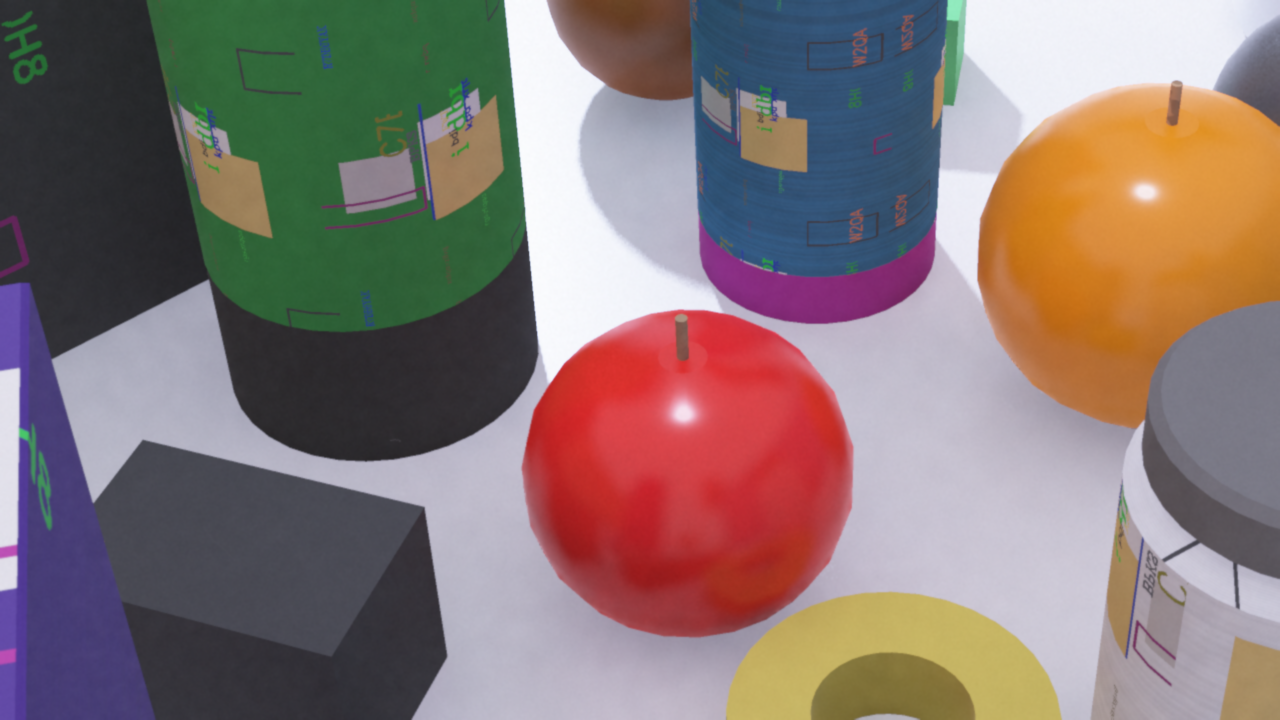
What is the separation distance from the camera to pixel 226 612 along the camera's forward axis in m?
0.43

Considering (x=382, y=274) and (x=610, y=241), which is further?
(x=610, y=241)

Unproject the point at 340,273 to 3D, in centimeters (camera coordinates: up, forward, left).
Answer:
(1.9, 49.1, 6.5)

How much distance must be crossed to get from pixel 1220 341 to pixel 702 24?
0.17 meters

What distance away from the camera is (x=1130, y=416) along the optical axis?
0.50 meters

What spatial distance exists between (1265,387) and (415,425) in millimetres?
213

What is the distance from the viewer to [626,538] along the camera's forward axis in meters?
0.44

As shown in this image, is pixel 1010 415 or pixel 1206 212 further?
pixel 1010 415

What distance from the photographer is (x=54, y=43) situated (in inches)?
20.31

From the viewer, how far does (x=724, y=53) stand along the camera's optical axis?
0.52 metres

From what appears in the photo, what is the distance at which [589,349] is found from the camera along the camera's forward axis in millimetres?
465

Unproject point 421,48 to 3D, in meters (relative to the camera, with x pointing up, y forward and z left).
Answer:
(0.064, 0.462, 0.045)

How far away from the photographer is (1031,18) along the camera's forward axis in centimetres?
65.8

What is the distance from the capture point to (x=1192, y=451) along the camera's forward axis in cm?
37.0

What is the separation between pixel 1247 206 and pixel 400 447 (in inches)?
7.80

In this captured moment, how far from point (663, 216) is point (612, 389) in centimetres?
15.1

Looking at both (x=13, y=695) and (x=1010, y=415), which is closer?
(x=13, y=695)

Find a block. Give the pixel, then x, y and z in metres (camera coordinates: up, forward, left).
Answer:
(270,591), at (-0.045, 0.436, 0.071)
